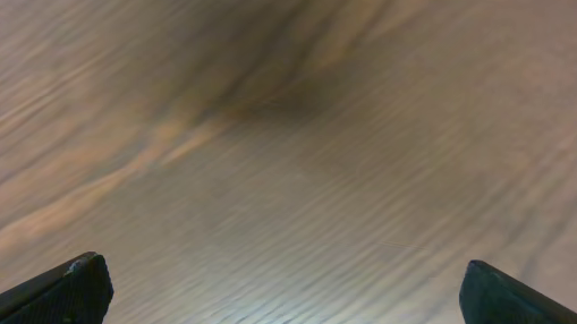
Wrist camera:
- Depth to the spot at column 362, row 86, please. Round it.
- 24 centimetres.
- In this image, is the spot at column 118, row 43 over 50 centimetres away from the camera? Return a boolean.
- False
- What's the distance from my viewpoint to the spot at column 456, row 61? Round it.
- 23 centimetres.
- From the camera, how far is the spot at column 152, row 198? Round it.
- 23 centimetres.
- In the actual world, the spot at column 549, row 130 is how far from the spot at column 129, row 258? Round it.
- 27 centimetres.
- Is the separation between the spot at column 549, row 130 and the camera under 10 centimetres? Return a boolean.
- False
